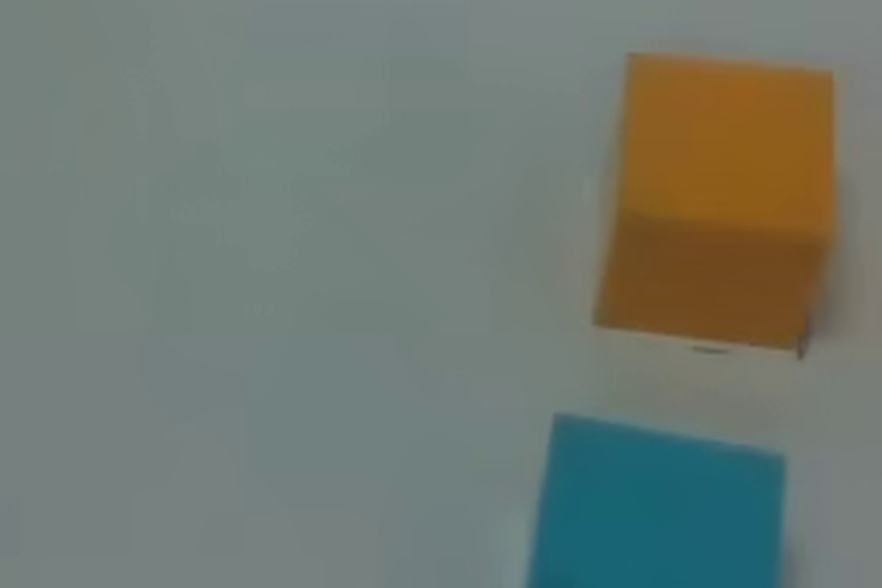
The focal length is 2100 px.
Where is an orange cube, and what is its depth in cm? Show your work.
Location: (722, 225)
Edges: (707, 339), (740, 64)
Apparent span = √((740 - 707)² + (339 - 64)²) = 277 px
Real span ≈ 5.4 cm
Distance = focal length · real span / apparent span = 2100 · 5.4 / 277 = 40.9 cm
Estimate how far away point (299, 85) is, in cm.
46.0
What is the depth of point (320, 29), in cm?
47.0
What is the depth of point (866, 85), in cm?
46.0
